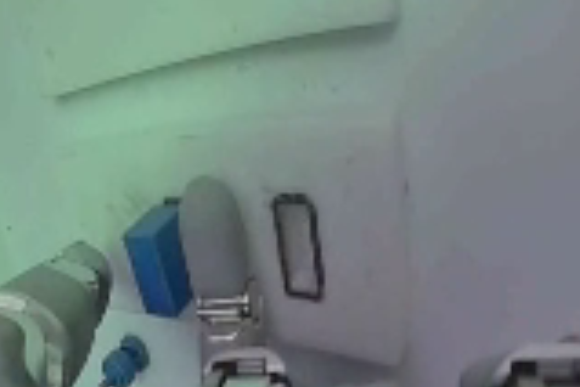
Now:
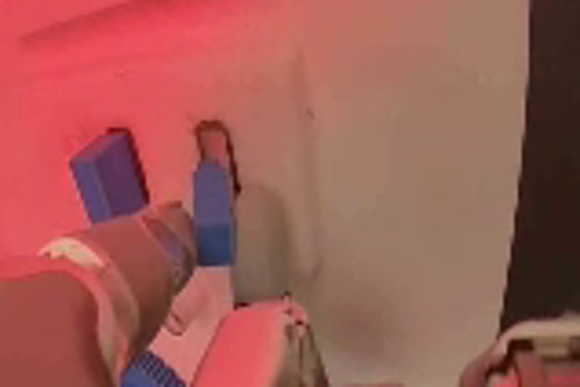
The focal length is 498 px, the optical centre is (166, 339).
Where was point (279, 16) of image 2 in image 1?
[376, 78]
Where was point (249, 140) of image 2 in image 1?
[337, 216]
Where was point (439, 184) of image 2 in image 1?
[545, 265]
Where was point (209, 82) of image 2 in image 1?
[291, 150]
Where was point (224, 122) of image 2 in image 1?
[308, 195]
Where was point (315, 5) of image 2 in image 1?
[419, 67]
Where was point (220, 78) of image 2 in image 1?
[305, 146]
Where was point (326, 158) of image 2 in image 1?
[421, 238]
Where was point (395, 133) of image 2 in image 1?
[501, 210]
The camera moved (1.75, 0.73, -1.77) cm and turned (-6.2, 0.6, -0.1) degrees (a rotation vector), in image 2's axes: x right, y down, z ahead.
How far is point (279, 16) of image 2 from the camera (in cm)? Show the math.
Match in image 1: (376, 78)
Lens distortion: too large to triangulate
Depth: about 11.1 cm
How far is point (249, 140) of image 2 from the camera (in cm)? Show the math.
Match in image 1: (337, 216)
Lens distortion: too large to triangulate
Depth: about 13.2 cm
